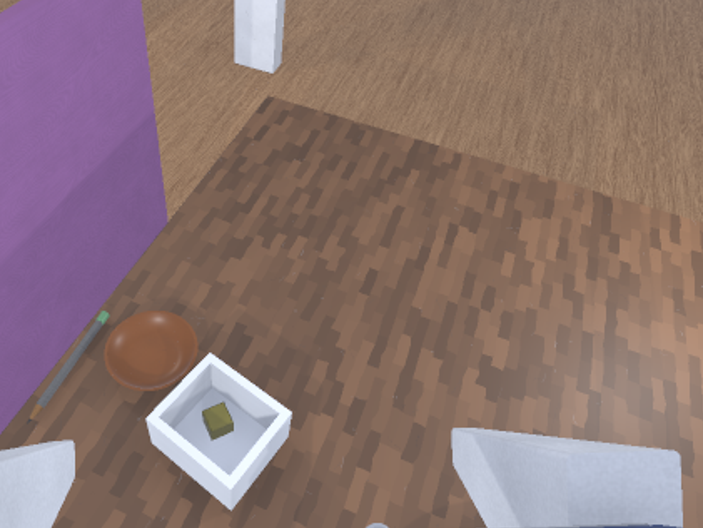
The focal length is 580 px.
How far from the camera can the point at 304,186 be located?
2.630ft

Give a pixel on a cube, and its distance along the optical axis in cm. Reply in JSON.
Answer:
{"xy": [217, 421], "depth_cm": 54.2}

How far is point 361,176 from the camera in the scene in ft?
2.728

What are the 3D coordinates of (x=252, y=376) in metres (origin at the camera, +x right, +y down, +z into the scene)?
(-0.105, 0.117, 0.606)

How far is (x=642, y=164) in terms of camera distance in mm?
2086

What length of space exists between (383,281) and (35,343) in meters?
0.620

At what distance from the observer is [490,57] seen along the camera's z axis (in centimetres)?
242.8

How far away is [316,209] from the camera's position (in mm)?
776

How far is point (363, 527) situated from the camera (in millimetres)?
533

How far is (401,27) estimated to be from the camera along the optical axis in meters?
2.508

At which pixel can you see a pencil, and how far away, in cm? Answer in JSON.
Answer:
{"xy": [69, 365], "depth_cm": 56.7}

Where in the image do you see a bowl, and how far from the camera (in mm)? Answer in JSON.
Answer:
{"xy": [151, 350], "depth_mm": 600}

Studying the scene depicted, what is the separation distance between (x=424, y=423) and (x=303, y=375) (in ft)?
0.425

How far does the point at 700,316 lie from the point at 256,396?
21.25 inches

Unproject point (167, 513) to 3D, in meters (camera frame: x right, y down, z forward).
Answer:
(-0.163, 0.220, 0.508)

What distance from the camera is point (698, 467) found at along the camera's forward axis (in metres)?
0.629

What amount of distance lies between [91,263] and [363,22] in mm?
1890
